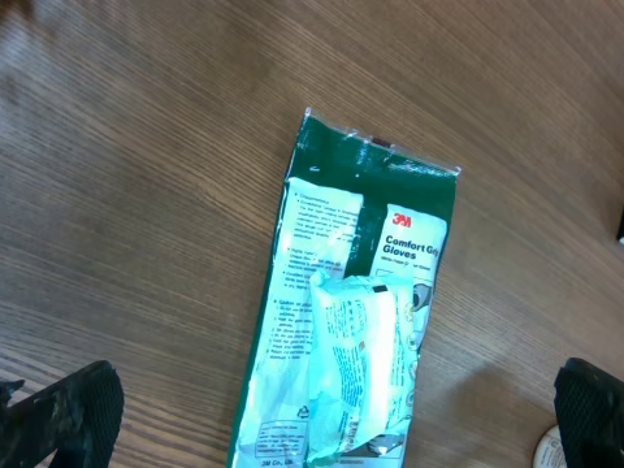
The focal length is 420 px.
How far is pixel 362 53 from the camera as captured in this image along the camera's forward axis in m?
0.297

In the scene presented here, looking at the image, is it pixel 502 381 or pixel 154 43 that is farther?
pixel 502 381

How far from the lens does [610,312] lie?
39.6cm

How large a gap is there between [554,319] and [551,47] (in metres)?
0.244

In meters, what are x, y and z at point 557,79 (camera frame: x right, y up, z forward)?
(0.220, 0.138, 0.362)

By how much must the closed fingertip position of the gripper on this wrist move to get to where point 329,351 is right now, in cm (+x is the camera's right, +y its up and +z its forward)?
(0.6, -3.8, 16.4)

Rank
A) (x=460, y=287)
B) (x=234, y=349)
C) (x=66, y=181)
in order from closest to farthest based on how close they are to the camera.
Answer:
(x=66, y=181) → (x=234, y=349) → (x=460, y=287)

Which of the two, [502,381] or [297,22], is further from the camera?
[502,381]

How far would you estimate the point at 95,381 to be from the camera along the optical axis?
3.36 inches

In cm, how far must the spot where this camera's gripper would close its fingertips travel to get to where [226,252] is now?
18.6

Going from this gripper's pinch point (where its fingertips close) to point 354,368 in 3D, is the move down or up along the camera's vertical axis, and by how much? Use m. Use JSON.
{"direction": "down", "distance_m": 0.048}

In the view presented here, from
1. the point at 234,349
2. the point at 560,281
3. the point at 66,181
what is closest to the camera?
the point at 66,181

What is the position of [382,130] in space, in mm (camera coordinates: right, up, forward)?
(52, 75, 305)

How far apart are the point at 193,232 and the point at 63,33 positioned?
12.8 centimetres

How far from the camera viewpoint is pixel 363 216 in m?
0.286

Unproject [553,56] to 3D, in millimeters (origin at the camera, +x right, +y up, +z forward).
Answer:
(215, 158, 360)

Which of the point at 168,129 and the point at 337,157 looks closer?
the point at 168,129

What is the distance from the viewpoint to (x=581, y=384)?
0.080 m

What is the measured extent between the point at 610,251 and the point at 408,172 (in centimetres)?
24.9

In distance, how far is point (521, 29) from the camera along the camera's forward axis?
1.137 feet

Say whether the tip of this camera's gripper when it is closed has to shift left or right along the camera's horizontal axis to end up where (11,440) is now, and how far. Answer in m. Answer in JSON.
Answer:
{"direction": "left", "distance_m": 0.051}

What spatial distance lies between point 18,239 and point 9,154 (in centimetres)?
4.5

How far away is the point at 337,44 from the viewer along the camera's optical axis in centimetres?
29.1

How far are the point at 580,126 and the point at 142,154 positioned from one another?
1.221ft

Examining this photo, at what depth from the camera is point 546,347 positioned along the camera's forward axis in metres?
0.368

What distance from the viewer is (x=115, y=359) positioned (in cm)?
25.2

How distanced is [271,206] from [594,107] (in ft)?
1.074
